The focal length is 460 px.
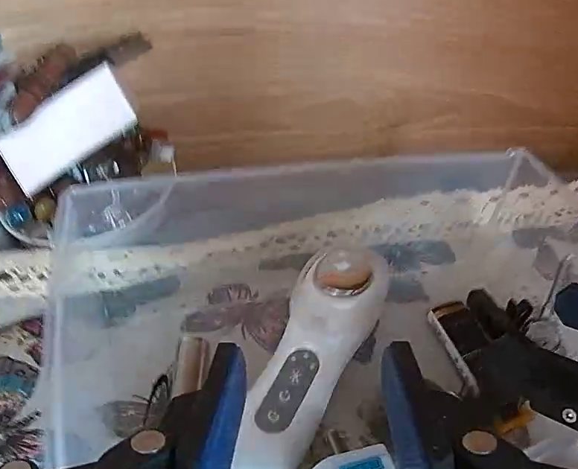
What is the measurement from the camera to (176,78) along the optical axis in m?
0.277

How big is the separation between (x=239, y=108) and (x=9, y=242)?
17.2 cm

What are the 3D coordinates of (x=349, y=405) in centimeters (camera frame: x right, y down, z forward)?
(2.7, 7.8, 19.8)

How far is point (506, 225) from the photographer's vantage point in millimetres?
300

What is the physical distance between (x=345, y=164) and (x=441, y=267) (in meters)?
0.102

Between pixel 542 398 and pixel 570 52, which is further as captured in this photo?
pixel 570 52

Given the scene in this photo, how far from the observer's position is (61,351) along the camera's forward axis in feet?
0.412

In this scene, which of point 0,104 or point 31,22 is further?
point 31,22

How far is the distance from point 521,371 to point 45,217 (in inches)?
8.79

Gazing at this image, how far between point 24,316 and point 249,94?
0.198 metres

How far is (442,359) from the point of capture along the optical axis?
21.9 cm

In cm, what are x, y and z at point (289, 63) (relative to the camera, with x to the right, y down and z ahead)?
(-0.1, -11.4, 29.1)

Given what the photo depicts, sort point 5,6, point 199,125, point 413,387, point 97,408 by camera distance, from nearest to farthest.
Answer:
point 413,387 → point 97,408 → point 5,6 → point 199,125

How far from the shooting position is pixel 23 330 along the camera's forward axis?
19.8cm

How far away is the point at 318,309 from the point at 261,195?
0.064m

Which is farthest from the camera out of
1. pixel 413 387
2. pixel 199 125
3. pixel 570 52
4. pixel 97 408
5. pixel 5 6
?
pixel 570 52

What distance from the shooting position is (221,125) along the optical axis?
0.307 metres

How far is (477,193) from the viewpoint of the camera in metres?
0.277

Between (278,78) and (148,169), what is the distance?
0.111m

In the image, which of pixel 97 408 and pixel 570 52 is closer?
pixel 97 408

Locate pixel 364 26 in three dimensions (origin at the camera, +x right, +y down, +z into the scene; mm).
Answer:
(50, -141, 284)

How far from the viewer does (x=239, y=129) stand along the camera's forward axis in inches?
12.31

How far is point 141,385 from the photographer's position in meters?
0.194
